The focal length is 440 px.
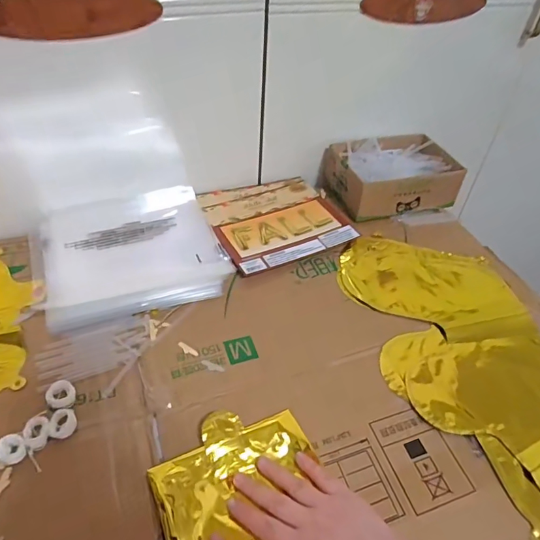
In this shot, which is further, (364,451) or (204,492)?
(364,451)

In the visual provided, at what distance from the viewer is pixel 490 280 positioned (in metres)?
0.601

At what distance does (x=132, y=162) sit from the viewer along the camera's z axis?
0.610m

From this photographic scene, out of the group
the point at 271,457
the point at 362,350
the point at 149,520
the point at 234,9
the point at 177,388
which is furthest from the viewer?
the point at 234,9

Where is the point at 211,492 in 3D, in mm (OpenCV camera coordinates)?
(-51, 196, 392)

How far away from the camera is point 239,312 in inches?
21.38

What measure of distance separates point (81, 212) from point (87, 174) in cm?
5.8

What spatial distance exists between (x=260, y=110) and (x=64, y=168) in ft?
0.946

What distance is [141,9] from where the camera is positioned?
0.499m

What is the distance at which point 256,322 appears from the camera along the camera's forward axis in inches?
21.05

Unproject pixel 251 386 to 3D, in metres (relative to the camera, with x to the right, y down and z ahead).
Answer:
(-0.020, 0.126, 0.477)

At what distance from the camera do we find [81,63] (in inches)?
20.46

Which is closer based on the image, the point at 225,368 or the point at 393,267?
the point at 225,368

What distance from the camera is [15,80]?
1.665 ft

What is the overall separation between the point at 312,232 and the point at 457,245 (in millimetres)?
249

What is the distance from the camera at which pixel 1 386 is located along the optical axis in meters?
0.456

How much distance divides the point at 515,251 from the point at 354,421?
1165 mm

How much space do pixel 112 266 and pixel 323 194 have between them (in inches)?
14.56

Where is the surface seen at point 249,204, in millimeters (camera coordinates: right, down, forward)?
(-33, -104, 697)

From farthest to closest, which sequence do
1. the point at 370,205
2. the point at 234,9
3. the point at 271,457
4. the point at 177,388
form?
the point at 370,205
the point at 234,9
the point at 177,388
the point at 271,457

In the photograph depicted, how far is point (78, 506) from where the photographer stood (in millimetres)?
380

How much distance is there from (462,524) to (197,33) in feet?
2.104

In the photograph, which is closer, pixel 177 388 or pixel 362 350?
pixel 177 388
